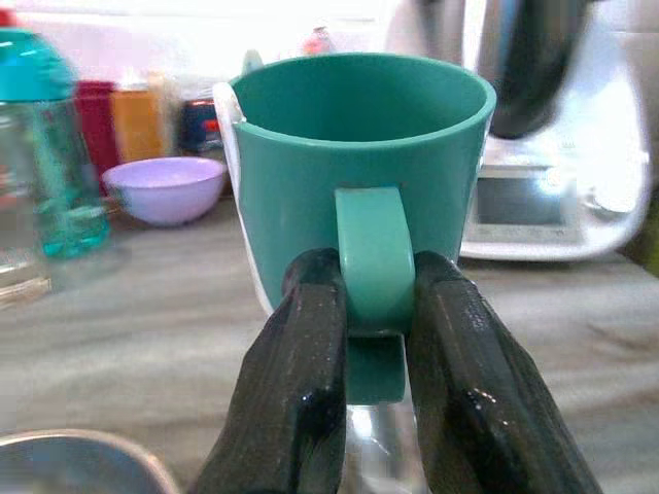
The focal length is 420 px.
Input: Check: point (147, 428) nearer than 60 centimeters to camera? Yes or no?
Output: Yes.
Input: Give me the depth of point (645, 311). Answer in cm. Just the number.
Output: 35.8
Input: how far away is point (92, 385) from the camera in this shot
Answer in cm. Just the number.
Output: 27.4
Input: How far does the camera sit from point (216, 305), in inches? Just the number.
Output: 14.3
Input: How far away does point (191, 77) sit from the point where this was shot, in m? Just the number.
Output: 0.632
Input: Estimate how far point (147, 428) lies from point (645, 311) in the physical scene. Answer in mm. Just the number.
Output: 395
